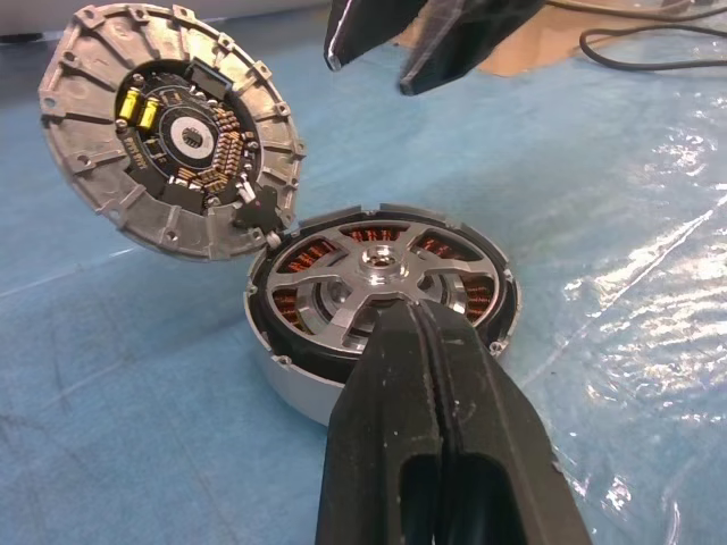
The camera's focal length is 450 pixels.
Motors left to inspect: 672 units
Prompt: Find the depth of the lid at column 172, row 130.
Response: It's roughly 15.5 cm from the lens.

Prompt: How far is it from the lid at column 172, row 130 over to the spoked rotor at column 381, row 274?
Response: 8.9 cm or so.

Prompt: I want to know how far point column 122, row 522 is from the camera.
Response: It's about 12.9 cm away.

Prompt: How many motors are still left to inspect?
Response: 672 units

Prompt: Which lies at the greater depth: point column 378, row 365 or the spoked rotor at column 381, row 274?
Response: The spoked rotor at column 381, row 274 is farther.

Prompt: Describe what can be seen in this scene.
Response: A round motor-like device sits open on a blue surface, with copper windings showing between the metal spokes. A round metal cover holding a circuit board is tilted up at its left edge. Dark gripper fingers reach in from the top and bottom, and there is a dark cable at the upper right and shiny clear plastic on the right.

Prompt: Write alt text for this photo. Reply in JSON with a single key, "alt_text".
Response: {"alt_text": "An opened round motor with copper windings on a blue surface, its cover with a circuit board raised beside it and dark gripper fingers in view."}

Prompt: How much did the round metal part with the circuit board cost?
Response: The photo can't show its price.

